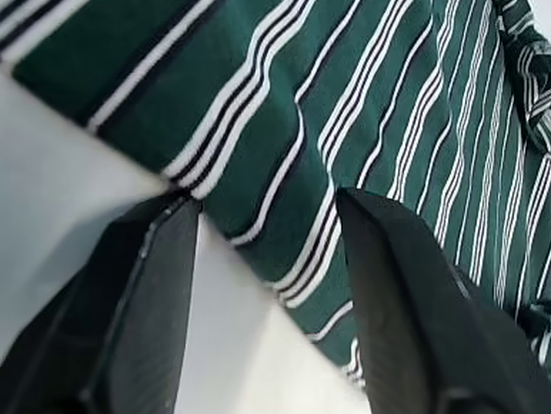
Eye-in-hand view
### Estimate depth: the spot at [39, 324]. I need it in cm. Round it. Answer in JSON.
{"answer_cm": 6}

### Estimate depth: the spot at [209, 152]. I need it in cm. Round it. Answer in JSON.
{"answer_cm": 9}

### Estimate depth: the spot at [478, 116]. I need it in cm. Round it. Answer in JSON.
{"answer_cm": 26}

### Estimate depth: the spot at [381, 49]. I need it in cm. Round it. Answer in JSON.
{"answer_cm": 17}

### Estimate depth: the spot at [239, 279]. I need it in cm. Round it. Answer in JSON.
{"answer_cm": 11}

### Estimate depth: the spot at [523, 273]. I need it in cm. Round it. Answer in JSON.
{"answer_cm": 28}

